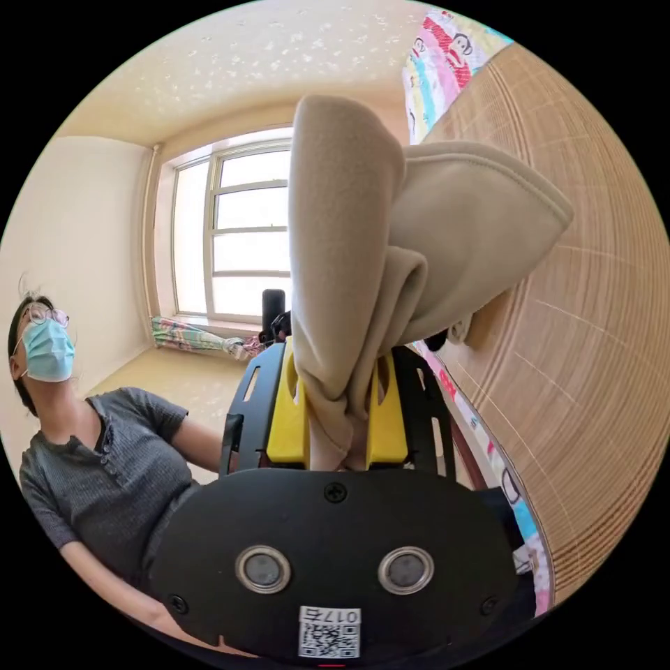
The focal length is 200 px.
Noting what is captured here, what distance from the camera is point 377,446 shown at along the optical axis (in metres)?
0.063

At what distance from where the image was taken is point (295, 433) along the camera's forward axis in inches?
2.66

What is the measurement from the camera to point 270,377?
8.7 centimetres

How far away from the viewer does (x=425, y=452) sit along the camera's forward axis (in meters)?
0.060

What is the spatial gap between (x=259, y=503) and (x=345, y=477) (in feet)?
0.085

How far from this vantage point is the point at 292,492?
0.044 m

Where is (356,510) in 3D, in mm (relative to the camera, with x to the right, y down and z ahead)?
(7, 44, 40)

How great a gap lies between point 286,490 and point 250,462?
0.067 ft

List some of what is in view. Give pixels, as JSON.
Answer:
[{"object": "window", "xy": [236, 229]}, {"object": "long sleeve", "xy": [389, 245]}, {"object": "mat", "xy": [593, 349]}, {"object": "person", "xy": [91, 446]}]

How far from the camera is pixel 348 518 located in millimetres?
39

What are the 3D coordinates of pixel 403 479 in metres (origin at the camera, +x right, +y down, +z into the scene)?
(0.021, 0.039, 0.046)

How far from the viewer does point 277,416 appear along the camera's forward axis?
73 millimetres

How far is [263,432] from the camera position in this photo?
6.7 centimetres
